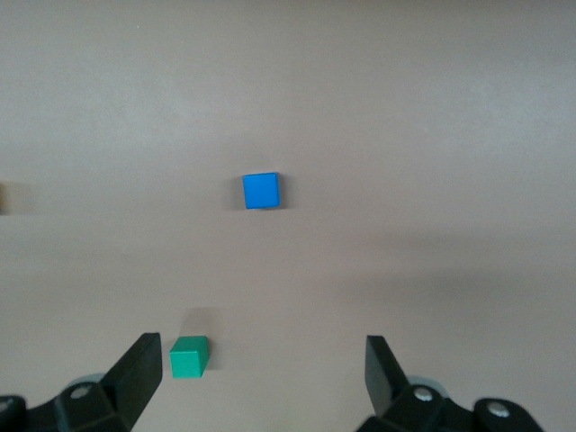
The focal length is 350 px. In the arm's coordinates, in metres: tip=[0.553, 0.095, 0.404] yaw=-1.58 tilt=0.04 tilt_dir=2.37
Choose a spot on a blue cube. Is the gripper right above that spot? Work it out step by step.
Blue cube: pixel (261, 190)
Where the gripper would land: (288, 217)
Error right in the image ≈ -0.037 m
Error up in the image ≈ 0.049 m
Image right, in the arm's axes = (cos(yaw), sin(yaw)) = (cos(-1.58), sin(-1.58)) = (-0.009, -1.000)
Image up, in the arm's axes = (-sin(yaw), cos(yaw)) = (1.000, -0.009)
Move = error right · image right + error up · image up = -0.037 · (-0.009, -1.000) + 0.049 · (1.000, -0.009) = (0.049, 0.037) m
New position = tip + move = (0.553, 0.095) + (0.049, 0.037) = (0.602, 0.132) m
Length of the move = √(0.049² + 0.037²) = 0.061 m
Lined up (within 0.02 m)? 0.061 ≥ 0.02, so no
